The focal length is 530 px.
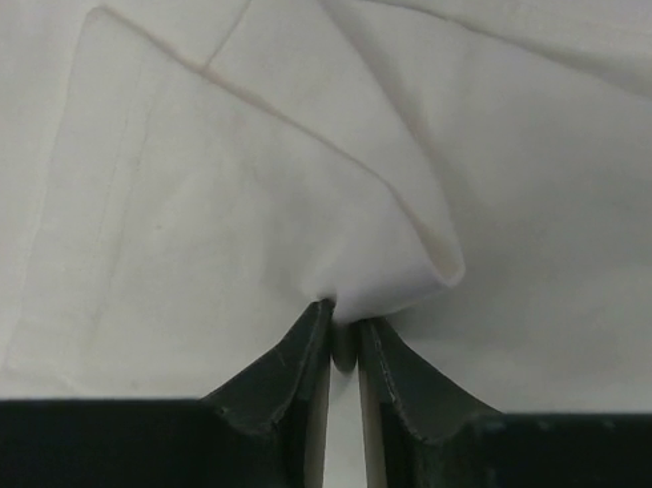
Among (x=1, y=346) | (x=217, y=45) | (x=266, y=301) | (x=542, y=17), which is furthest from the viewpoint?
(x=1, y=346)

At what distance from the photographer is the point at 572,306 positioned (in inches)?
5.39

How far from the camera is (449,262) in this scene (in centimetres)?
14.0

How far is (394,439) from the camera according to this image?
6.2cm

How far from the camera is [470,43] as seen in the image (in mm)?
121

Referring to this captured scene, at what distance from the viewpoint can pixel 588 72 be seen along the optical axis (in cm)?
11.6

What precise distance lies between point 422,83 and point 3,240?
146 millimetres

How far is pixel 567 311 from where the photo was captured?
0.452ft

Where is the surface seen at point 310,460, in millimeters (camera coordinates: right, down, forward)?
(-3, 37, 89)

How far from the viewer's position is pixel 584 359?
5.52 inches

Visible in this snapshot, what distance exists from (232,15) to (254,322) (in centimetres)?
8.8

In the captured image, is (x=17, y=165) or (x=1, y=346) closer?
(x=17, y=165)

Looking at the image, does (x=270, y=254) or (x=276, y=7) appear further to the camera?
(x=270, y=254)

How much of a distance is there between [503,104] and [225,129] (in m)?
0.072

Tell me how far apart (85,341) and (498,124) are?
15.0 cm

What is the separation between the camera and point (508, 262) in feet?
0.449

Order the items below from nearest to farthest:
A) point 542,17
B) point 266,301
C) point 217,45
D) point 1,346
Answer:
point 542,17, point 217,45, point 266,301, point 1,346

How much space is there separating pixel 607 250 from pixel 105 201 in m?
0.143

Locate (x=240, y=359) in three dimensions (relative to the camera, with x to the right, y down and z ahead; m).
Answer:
(-0.028, 0.038, 0.171)

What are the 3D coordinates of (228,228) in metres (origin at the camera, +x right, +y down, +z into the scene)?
(-0.028, -0.005, 0.155)

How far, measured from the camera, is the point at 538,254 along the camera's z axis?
134mm

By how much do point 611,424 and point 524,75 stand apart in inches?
4.13
